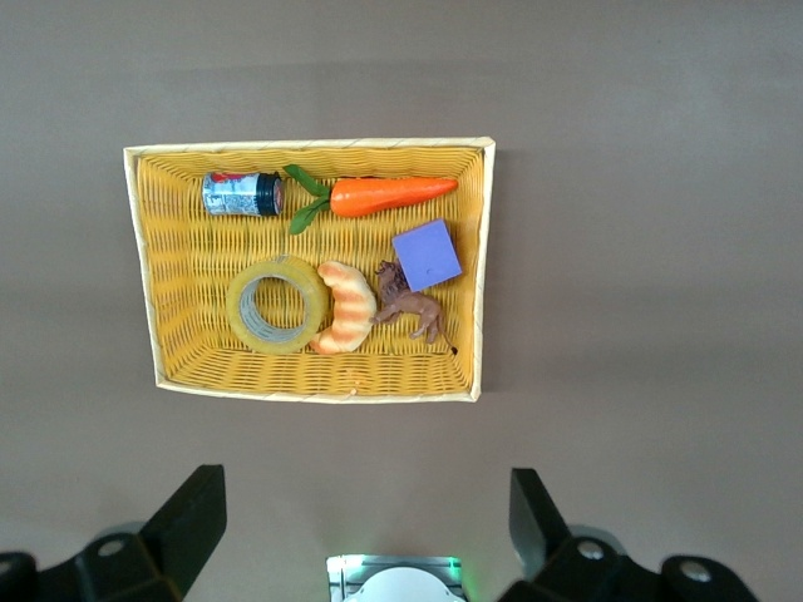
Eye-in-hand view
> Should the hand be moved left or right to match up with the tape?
Left.
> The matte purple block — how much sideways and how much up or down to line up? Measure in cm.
3.6cm to the right / 7.4cm up.
